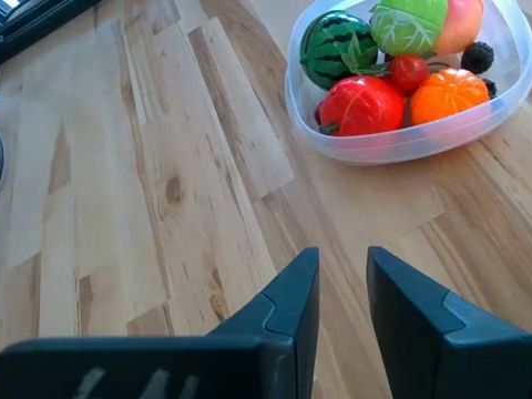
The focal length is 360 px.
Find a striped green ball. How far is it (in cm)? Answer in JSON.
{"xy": [336, 27], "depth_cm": 28.1}
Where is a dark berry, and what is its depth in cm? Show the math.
Location: (477, 59)
Opposite edges: (464, 51), (491, 64)
Apparent size = sqrt((491 - 464)^2 + (64 - 51)^2) = 30 px
Physical size: about 2.3 cm
Distance from the camera = focal length * physical size / apparent size = 360 * 2.3 / 30 = 27.6 cm
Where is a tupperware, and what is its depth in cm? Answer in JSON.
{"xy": [415, 142], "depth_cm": 25.0}
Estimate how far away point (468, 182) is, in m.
0.255
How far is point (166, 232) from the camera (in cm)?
32.2
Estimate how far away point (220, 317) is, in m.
0.269
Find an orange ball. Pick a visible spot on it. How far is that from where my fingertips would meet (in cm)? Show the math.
Where the fingertips would meet: at (346, 263), depth: about 10.9 cm
Orange ball: at (452, 92), depth: about 25.4 cm
Forward = object depth - fingertip depth = 25.4 - 10.9 = 14.5 cm
Right of the fingertips: about 9.0 cm
Down from the fingertips: about -9.6 cm
Straight-line distance = sqrt(forward^2 + right^2 + down^2) = sqrt(14.5^2 + 9.0^2 + (-9.6)^2) = 19.6 cm
